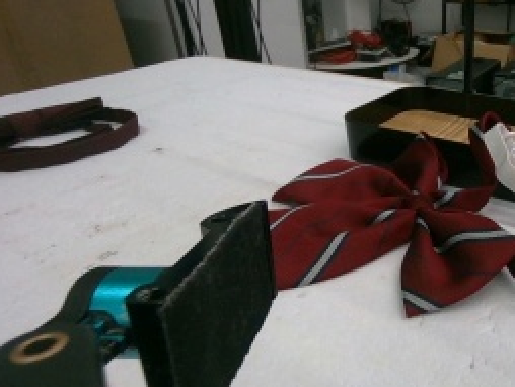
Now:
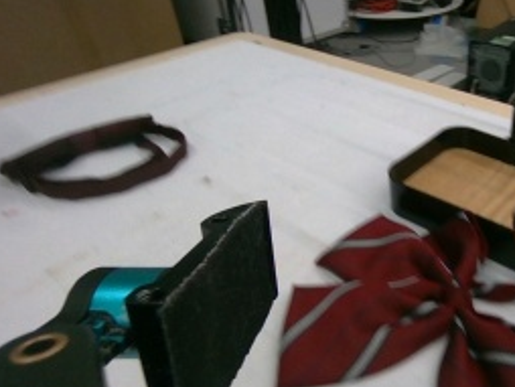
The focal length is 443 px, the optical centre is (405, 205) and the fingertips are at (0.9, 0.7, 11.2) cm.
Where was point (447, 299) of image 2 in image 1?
[407, 205]
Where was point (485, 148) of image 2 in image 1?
[441, 107]
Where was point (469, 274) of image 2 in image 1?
[429, 186]
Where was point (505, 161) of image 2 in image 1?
[462, 115]
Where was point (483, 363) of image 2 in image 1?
[448, 249]
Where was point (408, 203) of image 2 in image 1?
[366, 149]
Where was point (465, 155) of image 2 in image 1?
[422, 113]
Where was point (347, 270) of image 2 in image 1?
[303, 196]
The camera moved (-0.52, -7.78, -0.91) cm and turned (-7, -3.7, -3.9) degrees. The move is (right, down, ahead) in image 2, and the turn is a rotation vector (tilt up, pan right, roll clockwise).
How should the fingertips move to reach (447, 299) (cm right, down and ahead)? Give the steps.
Match in image 1: (407, 205)
Lens distortion: small
Without the rotation = (407, 205) rotated by (7, 3.7, 3.9) degrees = (438, 152)
Shift in y = 152 - 299 = -147 px
Pixels from centre = 152 - 205 = -53 px
Depth = (focal length * move down - pixels from centre * move ahead) / shift = (443 * (-7.78) - (-53) * (-0.91)) / (-147) = (-3446.54 - 48.23) / (-147) = -3494.77 / (-147) = 23.8 cm
Right of the camera = (x - centre x) * depth / focal length = (447 - 405) * 23.8 / 443 = 2.3 cm
Down from the camera = (y - centre y) * depth / focal length = (299 - 205) * 23.8 / 443 = 5.1 cm
Offset = (right, down, depth) - fingertips = (2.3, 5.1, 23.8) - (0.9, 0.7, 11.2) = (1.4, 4.4, 12.6) cm
Between the fingers? no
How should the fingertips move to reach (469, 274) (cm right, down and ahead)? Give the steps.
Match in image 1: (429, 186)
Lens distortion: small
Without the rotation = (429, 186) rotated by (7, 3.7, 3.9) degrees = (461, 134)
Shift in y = 134 - 274 = -140 px
Pixels from centre = 134 - 205 = -71 px
Depth = (focal length * move down - pixels from centre * move ahead) / shift = (443 * (-7.78) - (-71) * (-0.91)) / (-140) = (-3446.54 - 64.61) / (-140) = -3511.15 / (-140) = 25.1 cm
Right of the camera = (x - centre x) * depth / focal length = (469 - 405) * 25.1 / 443 = 3.6 cm
Down from the camera = (y - centre y) * depth / focal length = (274 - 205) * 25.1 / 443 = 3.9 cm
Offset = (right, down, depth) - fingertips = (3.6, 3.9, 25.1) - (0.9, 0.7, 11.2) = (2.7, 3.2, 13.9) cm
Between the fingers? no
